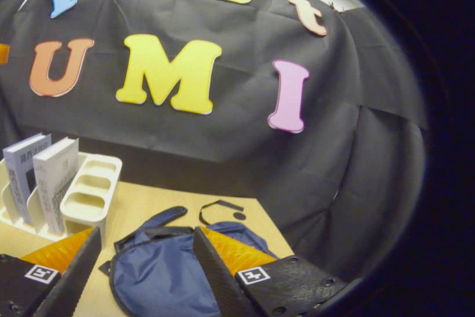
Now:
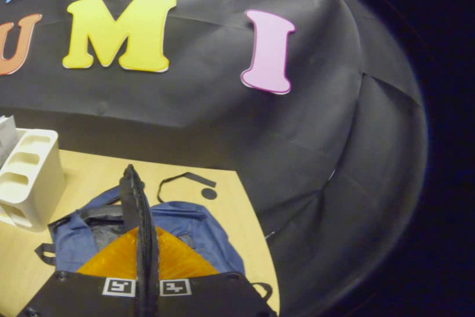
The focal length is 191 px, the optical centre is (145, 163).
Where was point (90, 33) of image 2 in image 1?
[146, 70]
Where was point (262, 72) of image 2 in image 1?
[283, 115]
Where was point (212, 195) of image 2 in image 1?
[242, 217]
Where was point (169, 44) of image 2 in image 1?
[213, 89]
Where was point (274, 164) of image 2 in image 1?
[289, 190]
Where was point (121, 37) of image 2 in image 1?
[174, 79]
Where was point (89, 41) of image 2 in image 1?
[145, 78]
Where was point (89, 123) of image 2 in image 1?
[136, 154]
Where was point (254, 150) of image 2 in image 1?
[274, 179]
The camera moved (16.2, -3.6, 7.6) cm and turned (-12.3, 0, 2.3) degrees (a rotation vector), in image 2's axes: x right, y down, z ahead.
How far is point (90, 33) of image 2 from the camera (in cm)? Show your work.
In image 1: (146, 70)
Lens distortion: too large to triangulate
Estimated depth: about 46.1 cm
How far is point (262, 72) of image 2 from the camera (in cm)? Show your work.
In image 1: (283, 115)
Lens distortion: too large to triangulate
Estimated depth: about 42.4 cm
